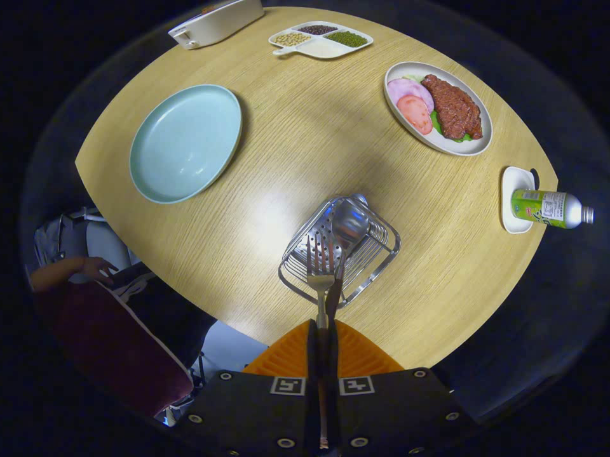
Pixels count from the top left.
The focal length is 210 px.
Find the depth of the pale blue plate seen at [185, 143]. about 25 cm
Find the depth of point [403, 283]. about 28 cm
Find the depth of point [287, 346]. about 10 cm
Find the depth of point [396, 372]. about 6 cm
Find the depth of point [370, 180]. about 26 cm
Find the depth of point [372, 192]. about 26 cm
Camera-to-point [422, 186] range? about 25 cm
Is point [423, 303] more distant from the camera than 13 cm? (yes/no) yes
